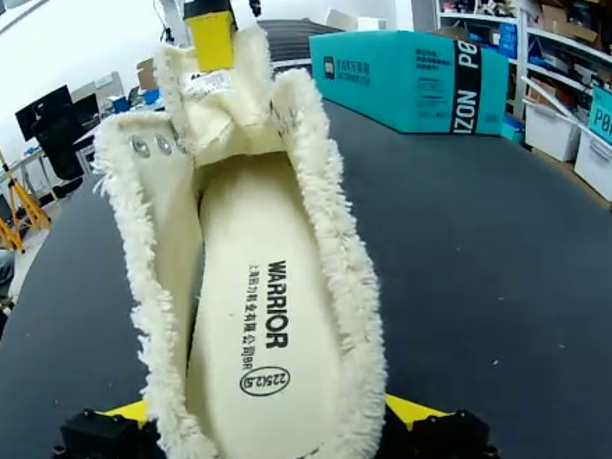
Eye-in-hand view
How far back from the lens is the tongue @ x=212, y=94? 0.143 m
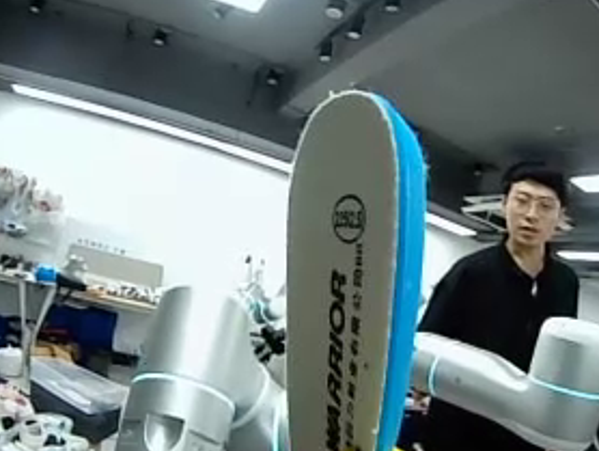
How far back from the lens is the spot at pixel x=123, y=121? 4.635 m
